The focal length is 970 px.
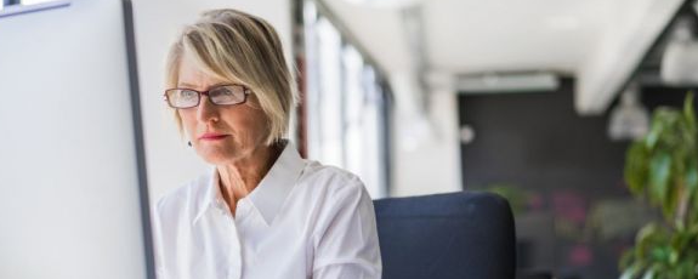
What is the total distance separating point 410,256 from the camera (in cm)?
150

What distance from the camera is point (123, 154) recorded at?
0.78m

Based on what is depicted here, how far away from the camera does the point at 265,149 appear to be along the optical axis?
4.25 feet

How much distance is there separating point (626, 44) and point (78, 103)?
7567mm

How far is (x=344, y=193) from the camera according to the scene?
3.93 ft

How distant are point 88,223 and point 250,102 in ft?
1.28

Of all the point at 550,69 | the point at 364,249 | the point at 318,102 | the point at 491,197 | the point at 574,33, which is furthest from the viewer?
the point at 550,69

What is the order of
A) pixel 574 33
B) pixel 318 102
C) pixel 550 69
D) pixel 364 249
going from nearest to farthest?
pixel 364 249 < pixel 318 102 < pixel 574 33 < pixel 550 69

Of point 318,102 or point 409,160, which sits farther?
point 409,160

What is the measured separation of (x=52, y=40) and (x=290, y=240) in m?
0.47

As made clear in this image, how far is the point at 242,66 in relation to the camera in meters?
1.13

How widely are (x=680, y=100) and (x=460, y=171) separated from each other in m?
2.97

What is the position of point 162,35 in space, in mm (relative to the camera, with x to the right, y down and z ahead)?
(-522, -290, 2700)

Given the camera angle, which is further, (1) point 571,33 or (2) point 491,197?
(1) point 571,33

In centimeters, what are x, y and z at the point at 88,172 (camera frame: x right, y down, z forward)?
(-22, 3, 80)

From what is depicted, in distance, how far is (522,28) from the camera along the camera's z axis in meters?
9.39

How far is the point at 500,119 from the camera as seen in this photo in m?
13.0

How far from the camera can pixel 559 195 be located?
12.7 meters

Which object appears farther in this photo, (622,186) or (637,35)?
(622,186)

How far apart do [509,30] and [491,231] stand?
8249 millimetres

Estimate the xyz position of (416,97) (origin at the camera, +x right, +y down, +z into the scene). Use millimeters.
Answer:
(822, -506, 11705)

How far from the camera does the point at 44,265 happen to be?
833mm

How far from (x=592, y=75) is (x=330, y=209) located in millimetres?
10209
